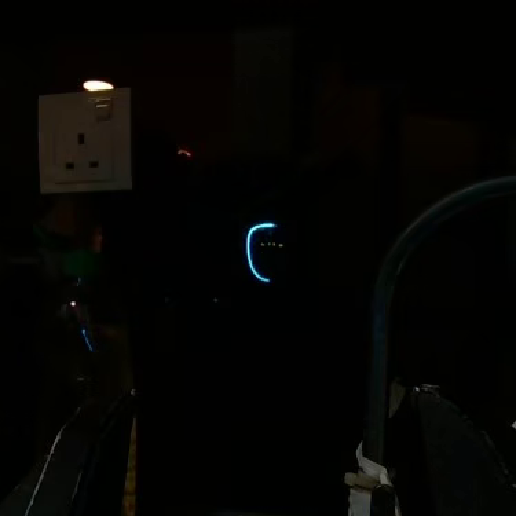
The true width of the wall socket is 7.8 cm.
